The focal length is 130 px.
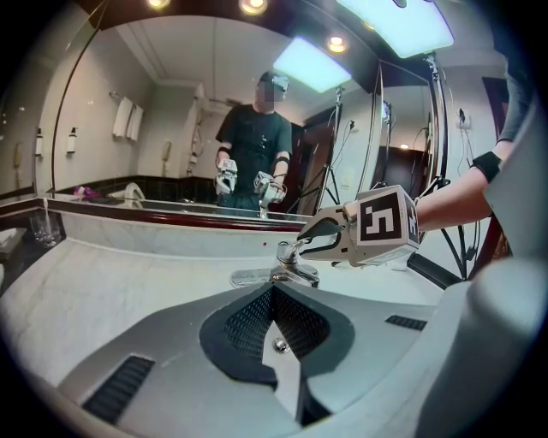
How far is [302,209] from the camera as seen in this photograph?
1191 mm

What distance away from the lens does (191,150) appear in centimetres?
166.4

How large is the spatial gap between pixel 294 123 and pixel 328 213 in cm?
200.8

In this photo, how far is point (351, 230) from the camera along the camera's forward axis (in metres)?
0.172

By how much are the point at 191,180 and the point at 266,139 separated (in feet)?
5.218

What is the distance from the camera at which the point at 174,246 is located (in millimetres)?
300

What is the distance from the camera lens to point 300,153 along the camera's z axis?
1888mm

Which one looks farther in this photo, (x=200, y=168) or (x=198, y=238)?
(x=200, y=168)

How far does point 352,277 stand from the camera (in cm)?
38.9

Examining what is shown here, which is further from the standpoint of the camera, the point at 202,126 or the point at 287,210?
the point at 202,126

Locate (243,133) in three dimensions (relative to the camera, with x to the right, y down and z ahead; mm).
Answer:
(-190, -567, 772)

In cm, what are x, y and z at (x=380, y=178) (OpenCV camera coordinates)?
(73.2, -26.4, 69.6)

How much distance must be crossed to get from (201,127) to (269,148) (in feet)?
5.122

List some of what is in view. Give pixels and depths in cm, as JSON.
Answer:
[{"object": "faucet", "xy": [289, 260], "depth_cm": 30.0}]

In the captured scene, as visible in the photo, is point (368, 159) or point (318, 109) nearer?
point (368, 159)

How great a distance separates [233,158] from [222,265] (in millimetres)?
723

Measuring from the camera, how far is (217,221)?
0.327 m

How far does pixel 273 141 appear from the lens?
0.859 meters
